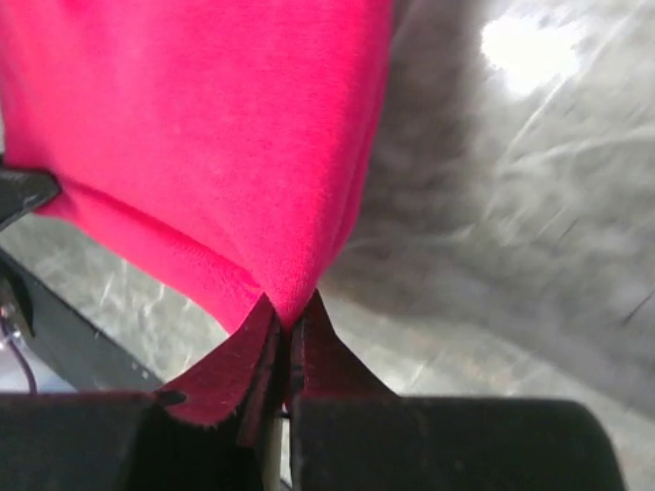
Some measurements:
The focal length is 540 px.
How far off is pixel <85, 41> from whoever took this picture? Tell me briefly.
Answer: Close to 17.2cm.
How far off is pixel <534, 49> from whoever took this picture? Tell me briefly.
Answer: Close to 10.3cm.
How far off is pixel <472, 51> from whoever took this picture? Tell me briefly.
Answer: Close to 11.0cm.
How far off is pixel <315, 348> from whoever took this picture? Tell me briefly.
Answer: Close to 9.8cm.
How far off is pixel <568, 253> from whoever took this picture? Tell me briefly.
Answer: Close to 12.0cm.
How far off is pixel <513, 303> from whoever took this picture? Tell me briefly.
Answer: Close to 13.6cm.
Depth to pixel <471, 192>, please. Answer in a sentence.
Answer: The depth is 12.7cm.
